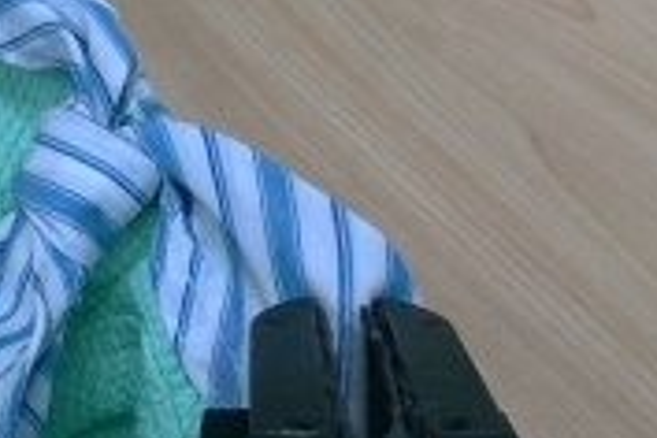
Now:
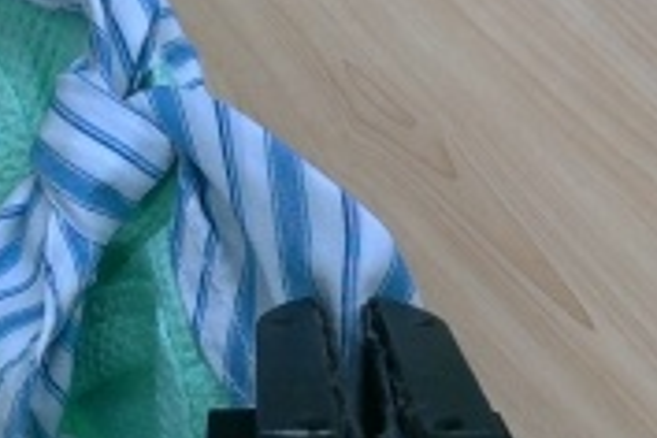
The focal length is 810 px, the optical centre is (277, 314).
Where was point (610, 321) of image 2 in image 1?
out of view
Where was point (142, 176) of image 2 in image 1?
moved
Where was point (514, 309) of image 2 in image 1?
out of view
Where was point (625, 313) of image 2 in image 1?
out of view
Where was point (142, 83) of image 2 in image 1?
moved
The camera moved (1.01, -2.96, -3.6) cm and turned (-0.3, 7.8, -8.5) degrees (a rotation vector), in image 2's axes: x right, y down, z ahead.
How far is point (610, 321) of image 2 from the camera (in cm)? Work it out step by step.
Same point in image 1: out of view, so can't triangulate
Depth by eye ≈ 27.8 cm
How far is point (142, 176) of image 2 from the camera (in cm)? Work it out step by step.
Same point in image 1: it moved, so can't triangulate
Depth by eye ≈ 9.9 cm
